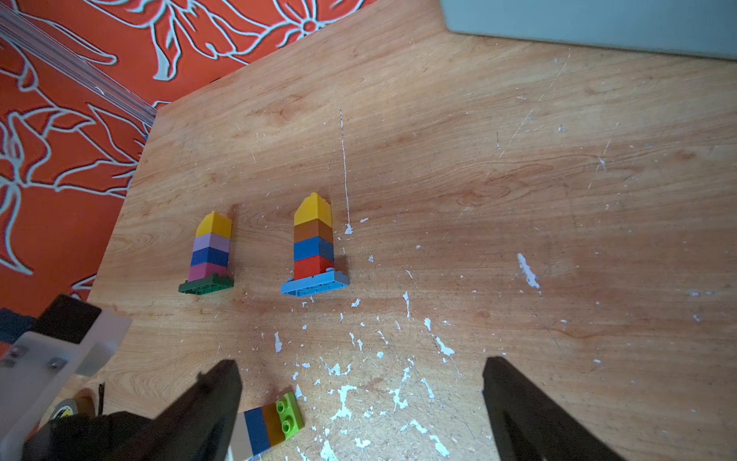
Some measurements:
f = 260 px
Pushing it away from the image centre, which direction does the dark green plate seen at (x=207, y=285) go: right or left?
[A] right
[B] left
[B]
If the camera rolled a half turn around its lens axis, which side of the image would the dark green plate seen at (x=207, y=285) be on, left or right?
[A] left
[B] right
[B]
